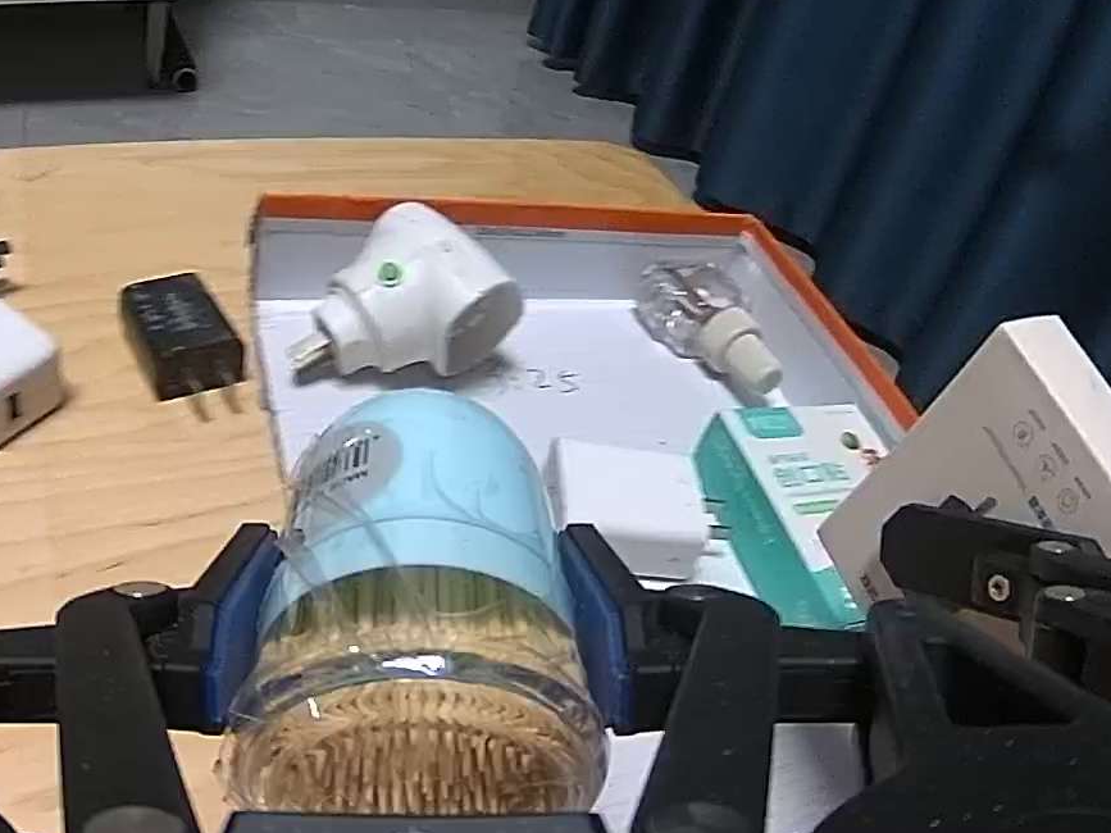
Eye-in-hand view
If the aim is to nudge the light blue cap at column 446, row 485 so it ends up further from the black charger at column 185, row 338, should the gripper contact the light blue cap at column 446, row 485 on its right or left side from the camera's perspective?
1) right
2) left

2) left

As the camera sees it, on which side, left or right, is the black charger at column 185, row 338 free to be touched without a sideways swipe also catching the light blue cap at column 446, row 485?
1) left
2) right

1) left

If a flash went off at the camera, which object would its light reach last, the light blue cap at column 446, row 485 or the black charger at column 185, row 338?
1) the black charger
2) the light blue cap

1) the black charger

